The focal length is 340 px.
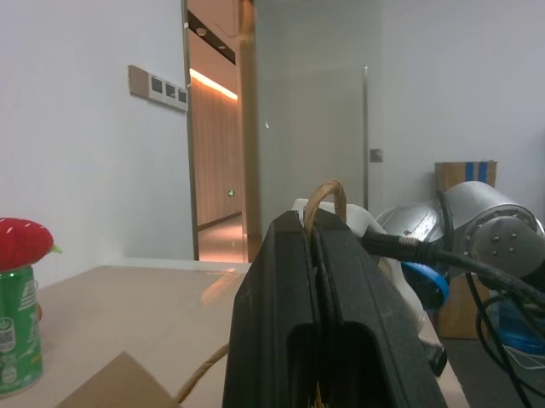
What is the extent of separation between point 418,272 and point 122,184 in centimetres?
88.8

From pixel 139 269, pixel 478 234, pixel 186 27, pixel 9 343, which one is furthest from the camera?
pixel 186 27

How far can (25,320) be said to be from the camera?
37.2cm

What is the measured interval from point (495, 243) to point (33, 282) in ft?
1.569

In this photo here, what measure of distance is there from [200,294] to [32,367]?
31.6 cm

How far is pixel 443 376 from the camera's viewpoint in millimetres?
331

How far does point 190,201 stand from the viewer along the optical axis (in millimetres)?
1326

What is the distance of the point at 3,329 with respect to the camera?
358mm

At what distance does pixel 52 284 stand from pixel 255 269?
847mm

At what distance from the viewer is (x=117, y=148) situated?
92.8cm

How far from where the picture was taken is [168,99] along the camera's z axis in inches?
45.41

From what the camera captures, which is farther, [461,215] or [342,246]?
[461,215]

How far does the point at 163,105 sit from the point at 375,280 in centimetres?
118.8

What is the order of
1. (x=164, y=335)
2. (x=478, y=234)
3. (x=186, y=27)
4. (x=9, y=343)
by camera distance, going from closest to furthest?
(x=478, y=234), (x=9, y=343), (x=164, y=335), (x=186, y=27)

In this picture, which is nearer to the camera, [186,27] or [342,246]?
[342,246]

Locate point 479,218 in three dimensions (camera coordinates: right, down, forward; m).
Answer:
(0.154, 0.012, 0.249)

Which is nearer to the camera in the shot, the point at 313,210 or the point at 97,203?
the point at 313,210

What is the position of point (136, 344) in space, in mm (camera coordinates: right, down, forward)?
(-192, 201, 469)

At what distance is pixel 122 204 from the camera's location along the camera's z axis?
94.4 centimetres

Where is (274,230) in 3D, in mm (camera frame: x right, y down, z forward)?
(0, 6, 78)

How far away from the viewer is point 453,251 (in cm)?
25.7

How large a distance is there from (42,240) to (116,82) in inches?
26.28

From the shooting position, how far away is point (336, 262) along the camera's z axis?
67 mm
